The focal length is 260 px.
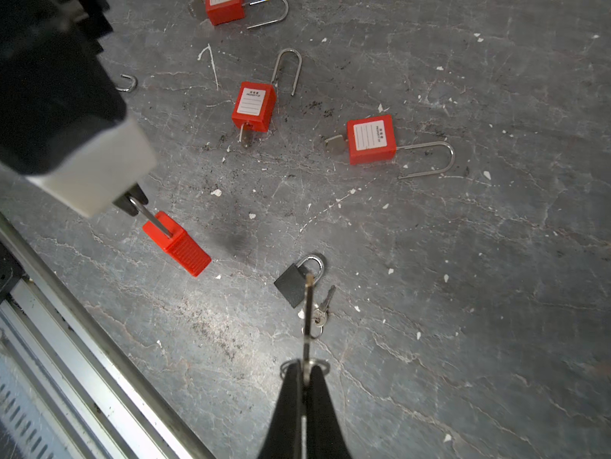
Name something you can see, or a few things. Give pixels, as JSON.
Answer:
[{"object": "key", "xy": [309, 306]}]

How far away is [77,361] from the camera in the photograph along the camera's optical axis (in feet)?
0.941

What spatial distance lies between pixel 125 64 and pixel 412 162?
1.317 ft

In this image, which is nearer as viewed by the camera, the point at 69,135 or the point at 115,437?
the point at 69,135

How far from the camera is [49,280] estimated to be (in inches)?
12.50

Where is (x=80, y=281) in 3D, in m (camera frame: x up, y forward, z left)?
(-0.057, 0.305, 0.267)

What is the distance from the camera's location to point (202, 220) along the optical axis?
0.295 m

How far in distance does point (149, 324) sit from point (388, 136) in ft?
1.032

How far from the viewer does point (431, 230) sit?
25.5 centimetres

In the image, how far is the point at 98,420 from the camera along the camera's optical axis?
27.3 centimetres

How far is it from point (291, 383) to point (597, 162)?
339mm

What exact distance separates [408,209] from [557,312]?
150 mm

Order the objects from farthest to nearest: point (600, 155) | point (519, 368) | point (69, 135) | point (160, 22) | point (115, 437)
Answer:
point (160, 22), point (115, 437), point (600, 155), point (519, 368), point (69, 135)

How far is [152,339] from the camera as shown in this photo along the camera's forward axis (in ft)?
0.912

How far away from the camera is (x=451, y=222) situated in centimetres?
25.3

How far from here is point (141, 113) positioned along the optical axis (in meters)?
0.337

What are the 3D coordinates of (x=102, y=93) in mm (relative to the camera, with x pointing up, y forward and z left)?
(32, 65, 51)

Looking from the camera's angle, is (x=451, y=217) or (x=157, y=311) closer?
(x=451, y=217)
